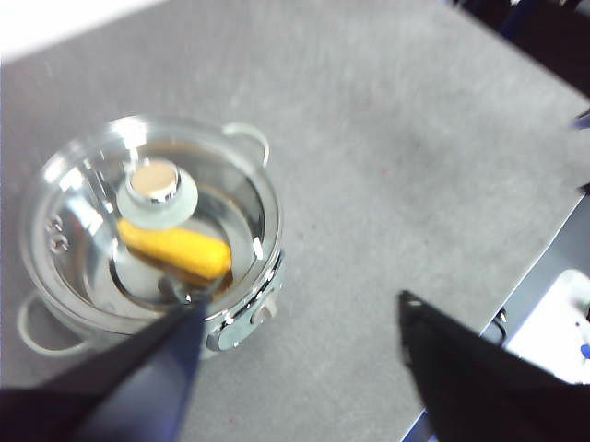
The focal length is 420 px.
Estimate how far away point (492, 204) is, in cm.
65.3
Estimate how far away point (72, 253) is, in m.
0.41
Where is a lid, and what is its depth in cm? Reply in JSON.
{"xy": [70, 213], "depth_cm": 42.1}
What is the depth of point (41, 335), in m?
0.47
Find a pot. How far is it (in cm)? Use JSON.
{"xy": [244, 317], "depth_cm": 40.7}
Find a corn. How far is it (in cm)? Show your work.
Pixel: (174, 250)
Endpoints: (118, 227), (231, 265)
Size in pixels = sqrt((231 - 118)^2 + (265 - 227)^2) = 119 px
Physical size: about 13.4 cm
Depth = focal length * physical size / size in pixels = 420 * 13.4 / 119 = 47.3 cm
